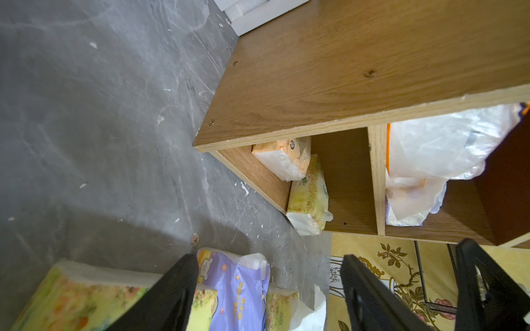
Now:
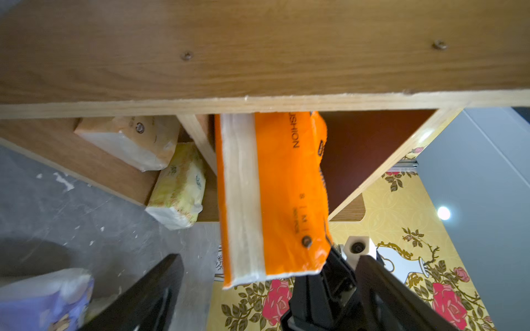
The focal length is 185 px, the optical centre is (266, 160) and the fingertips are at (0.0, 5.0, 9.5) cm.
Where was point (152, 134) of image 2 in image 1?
[298, 149]
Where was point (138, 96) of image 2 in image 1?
[340, 115]
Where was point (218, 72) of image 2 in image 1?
[415, 80]
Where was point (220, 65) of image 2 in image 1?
[414, 72]
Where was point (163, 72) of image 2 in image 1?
[353, 92]
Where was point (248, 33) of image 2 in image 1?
[432, 34]
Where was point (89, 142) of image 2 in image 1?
[258, 159]
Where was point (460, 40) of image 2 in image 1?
out of view
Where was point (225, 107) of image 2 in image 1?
[431, 111]
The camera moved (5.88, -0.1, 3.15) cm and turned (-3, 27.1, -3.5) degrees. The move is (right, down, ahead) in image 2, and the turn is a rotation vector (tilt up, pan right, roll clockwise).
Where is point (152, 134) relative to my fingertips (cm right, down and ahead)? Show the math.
In image 1: (298, 149)
Lens distortion: small
Corrected for the turn = (298, 149) rotated by (3, -27.1, 3.5) degrees = (209, 138)
Shift in x = 209 - 152 = 57 px
Pixels from centre = 209 - 266 = -57 px
Depth = (focal length * move right - pixels from centre * move ahead) / shift = (185 * 5.88 - (-57) * 3.15) / 57 = (1087.8 - (-179.55)) / 57 = 1267.35 / 57 = 22.2 cm
Right of the camera = (x - centre x) * depth / focal length = (152 - 266) * 22.2 / 185 = -13.7 cm
Down from the camera = (y - centre y) * depth / focal length = (134 - 160) * 22.2 / 185 = -3.1 cm
Offset = (right, down, depth) - fingertips = (-13.7, -3.1, 22.2) - (0.0, 5.0, 9.5) = (-13.7, -8.1, 12.7) cm
Between the fingers? no
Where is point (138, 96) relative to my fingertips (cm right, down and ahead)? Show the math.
In image 1: (340, 115)
Lens distortion: small
Corrected for the turn = (340, 115) rotated by (3, -27.1, 3.5) degrees = (252, 110)
Shift in x = 252 - 138 = 114 px
Pixels from centre = 252 - 266 = -14 px
Depth = (focal length * move right - pixels from centre * move ahead) / shift = (185 * 5.88 - (-14) * 3.15) / 114 = (1087.8 - (-44.1)) / 114 = 1131.9 / 114 = 9.9 cm
Right of the camera ≈ -6.9 cm
Down from the camera ≈ -3.2 cm
Offset = (right, down, depth) - fingertips = (-6.9, -3.2, 9.9) - (0.0, 5.0, 9.5) = (-6.9, -8.2, 0.4) cm
Between the fingers? no
